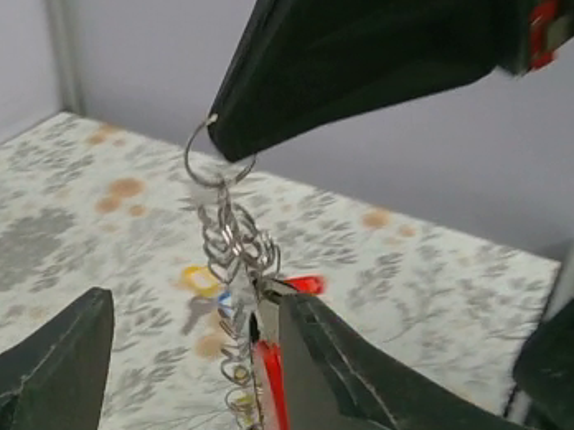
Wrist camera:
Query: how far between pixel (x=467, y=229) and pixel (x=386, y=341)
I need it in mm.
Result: 258 millimeters
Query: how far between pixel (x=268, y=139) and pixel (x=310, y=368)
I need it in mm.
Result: 90 millimeters
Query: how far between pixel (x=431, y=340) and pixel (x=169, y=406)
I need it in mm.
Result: 242 millimeters
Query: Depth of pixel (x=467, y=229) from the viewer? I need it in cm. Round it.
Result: 79 centimeters
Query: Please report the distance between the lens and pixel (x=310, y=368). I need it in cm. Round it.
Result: 12 centimeters
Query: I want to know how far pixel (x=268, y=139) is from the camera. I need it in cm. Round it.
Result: 19 centimeters
